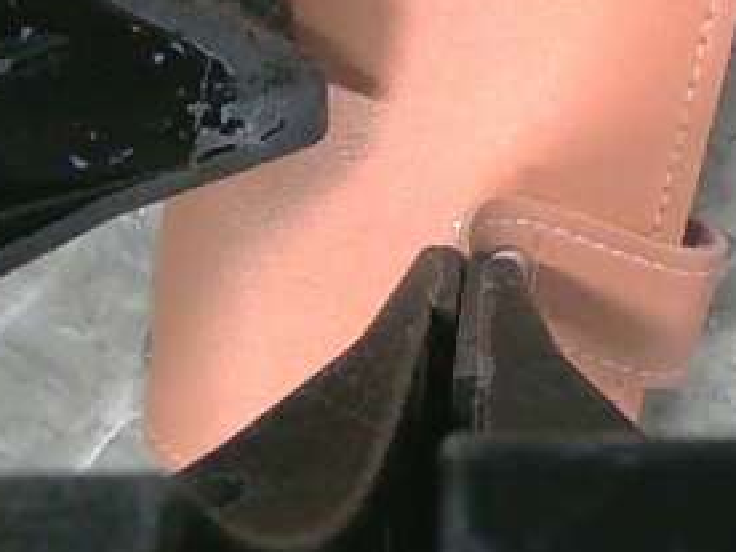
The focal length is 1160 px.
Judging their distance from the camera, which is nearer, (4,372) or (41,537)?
(41,537)

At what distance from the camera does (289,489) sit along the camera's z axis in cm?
8.1

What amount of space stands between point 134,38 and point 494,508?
0.10m

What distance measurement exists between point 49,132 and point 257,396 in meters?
0.06

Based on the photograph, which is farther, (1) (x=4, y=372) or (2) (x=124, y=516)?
(1) (x=4, y=372)

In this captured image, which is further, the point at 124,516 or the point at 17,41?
the point at 17,41

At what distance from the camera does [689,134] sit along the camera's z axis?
5.61 inches

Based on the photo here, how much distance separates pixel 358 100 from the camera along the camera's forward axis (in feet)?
0.52

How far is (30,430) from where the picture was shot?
0.752 feet

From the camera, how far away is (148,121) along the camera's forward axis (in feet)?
0.45

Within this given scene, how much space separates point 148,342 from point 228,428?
0.03 m

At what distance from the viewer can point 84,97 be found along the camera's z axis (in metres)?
0.13

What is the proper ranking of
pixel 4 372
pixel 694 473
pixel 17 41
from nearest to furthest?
pixel 694 473
pixel 17 41
pixel 4 372

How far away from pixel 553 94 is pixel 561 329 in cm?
3.3

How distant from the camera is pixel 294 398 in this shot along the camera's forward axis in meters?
0.10

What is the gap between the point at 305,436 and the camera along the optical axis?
92mm

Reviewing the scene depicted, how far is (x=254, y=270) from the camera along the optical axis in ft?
0.57

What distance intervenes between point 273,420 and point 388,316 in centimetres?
3.0

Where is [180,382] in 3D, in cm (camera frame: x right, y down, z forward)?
(-2.9, 1.6, 18.9)

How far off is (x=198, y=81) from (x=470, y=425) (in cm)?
6.2

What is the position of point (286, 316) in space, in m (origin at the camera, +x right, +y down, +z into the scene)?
(-0.011, 0.005, 0.176)

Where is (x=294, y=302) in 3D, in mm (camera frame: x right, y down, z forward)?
(-10, 4, 174)

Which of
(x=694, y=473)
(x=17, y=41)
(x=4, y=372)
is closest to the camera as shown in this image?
(x=694, y=473)
